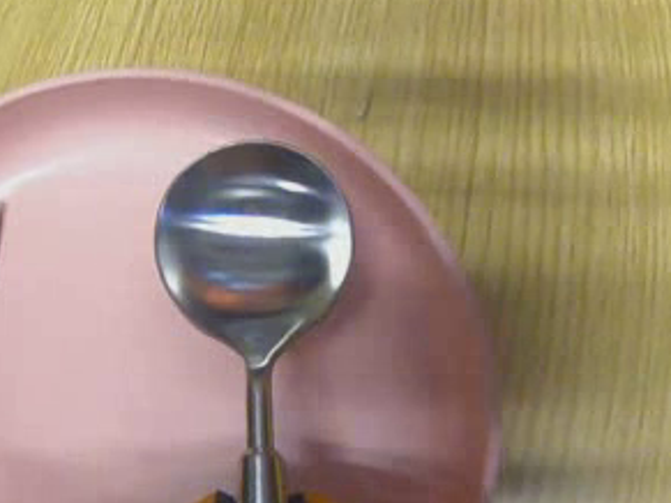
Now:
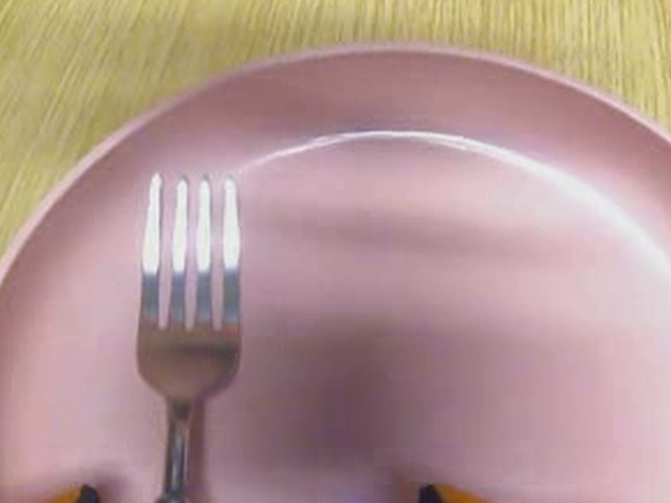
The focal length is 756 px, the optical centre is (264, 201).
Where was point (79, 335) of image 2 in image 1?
out of view
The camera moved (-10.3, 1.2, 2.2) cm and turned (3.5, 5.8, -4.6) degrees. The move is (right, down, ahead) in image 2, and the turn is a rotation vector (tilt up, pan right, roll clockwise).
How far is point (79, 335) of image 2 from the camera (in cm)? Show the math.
Match in image 1: out of view, so can't triangulate
Depth ~ 17.8 cm
